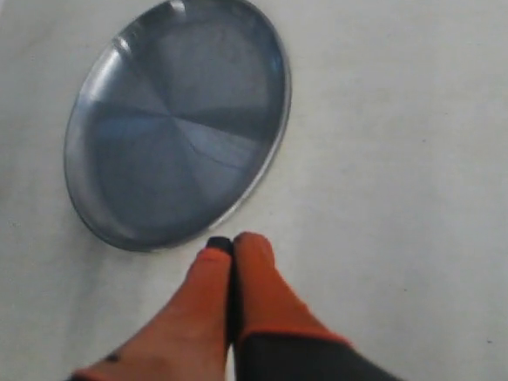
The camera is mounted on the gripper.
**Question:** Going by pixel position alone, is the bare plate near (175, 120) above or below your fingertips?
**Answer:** above

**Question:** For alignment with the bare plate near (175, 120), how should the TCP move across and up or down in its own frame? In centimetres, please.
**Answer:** left by 5.6, down by 4.7

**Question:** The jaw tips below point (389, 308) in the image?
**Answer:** no

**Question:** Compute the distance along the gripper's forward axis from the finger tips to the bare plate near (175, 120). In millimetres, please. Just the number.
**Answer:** 313

